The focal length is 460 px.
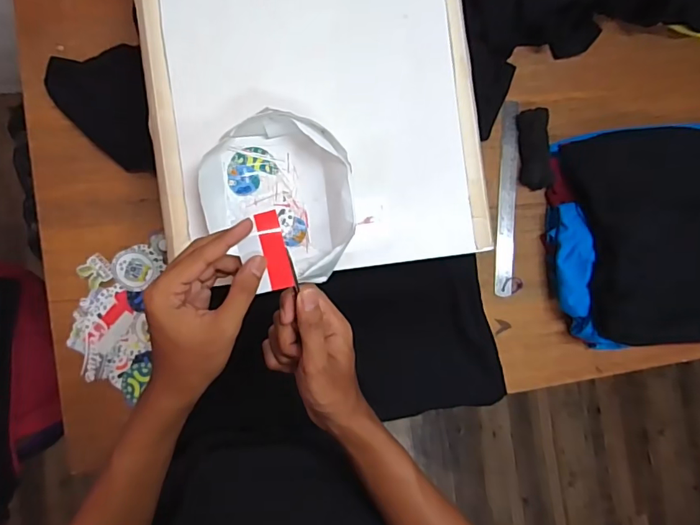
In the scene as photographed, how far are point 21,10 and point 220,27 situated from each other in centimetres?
35.7

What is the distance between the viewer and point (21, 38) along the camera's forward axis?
0.65 m

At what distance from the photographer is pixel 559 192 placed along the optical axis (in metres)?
0.78

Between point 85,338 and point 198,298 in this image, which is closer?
point 198,298

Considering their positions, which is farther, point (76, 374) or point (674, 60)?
point (674, 60)

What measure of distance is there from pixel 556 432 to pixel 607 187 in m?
1.19

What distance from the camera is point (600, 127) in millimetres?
837

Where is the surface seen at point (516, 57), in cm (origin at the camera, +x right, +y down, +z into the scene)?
(27.2, -34.0, 80.0)

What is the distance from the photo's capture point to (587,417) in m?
1.67

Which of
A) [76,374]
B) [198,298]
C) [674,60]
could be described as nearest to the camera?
[198,298]

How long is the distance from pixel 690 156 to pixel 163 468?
2.734ft

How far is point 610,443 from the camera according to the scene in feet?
5.50

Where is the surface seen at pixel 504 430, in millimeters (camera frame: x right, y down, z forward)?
(514, 569, 1605)

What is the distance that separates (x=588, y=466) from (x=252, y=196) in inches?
65.59

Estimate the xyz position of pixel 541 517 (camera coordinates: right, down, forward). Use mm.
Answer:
(643, 868, 1618)

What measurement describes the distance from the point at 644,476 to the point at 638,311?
4.427 ft

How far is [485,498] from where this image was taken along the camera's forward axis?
5.123 ft

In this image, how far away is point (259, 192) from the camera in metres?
0.54

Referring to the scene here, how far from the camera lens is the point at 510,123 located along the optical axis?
799 mm

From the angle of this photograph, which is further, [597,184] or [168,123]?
[597,184]

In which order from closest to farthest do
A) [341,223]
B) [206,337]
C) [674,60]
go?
1. [206,337]
2. [341,223]
3. [674,60]

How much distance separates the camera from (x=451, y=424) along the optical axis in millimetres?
1562

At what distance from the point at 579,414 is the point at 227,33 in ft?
5.42
